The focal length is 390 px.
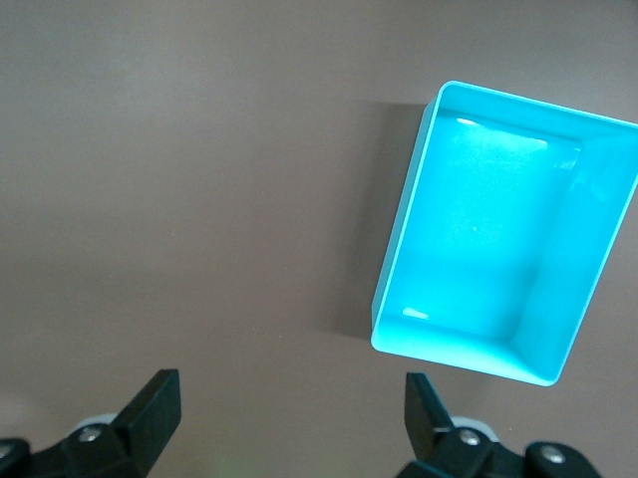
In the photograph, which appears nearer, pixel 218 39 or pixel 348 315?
pixel 218 39

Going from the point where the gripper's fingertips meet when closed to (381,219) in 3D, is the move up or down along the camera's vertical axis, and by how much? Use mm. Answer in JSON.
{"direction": "up", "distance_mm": 89}

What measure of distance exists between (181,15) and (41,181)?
0.301 metres

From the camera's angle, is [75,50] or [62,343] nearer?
[75,50]

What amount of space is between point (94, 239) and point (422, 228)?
0.470 m

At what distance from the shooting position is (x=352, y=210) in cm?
53.7

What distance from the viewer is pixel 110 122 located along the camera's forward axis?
51.7 centimetres

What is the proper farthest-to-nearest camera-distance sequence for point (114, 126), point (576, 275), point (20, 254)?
1. point (20, 254)
2. point (114, 126)
3. point (576, 275)

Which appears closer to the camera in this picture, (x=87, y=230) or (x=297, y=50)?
(x=297, y=50)

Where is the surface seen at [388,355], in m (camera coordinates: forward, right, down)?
(0.584, 0.101, 0.174)

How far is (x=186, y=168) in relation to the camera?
528 millimetres

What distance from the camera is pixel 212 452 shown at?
2.061 ft

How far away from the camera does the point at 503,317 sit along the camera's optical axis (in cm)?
56.8

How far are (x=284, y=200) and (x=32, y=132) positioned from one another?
35.6 centimetres

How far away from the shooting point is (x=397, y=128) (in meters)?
0.511

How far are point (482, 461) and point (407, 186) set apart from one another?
417 mm

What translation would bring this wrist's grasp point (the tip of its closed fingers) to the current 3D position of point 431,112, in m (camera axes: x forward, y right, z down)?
(0.275, 0.136, -0.207)

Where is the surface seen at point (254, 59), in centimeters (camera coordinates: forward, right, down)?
(49.6, -8.6, -23.5)

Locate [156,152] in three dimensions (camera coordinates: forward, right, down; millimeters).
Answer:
(525, -226, -120)

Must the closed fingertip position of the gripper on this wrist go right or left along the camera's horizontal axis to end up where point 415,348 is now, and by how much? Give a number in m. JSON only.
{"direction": "right", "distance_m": 0.128}

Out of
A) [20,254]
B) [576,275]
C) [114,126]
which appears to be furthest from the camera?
[20,254]

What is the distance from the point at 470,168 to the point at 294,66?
0.270 m

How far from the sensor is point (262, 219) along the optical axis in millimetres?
542

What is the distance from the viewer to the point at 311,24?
1.593ft

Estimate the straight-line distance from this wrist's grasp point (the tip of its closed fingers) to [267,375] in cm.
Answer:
46.3

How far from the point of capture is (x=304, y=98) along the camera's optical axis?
0.505 meters

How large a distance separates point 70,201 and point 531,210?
2.128ft
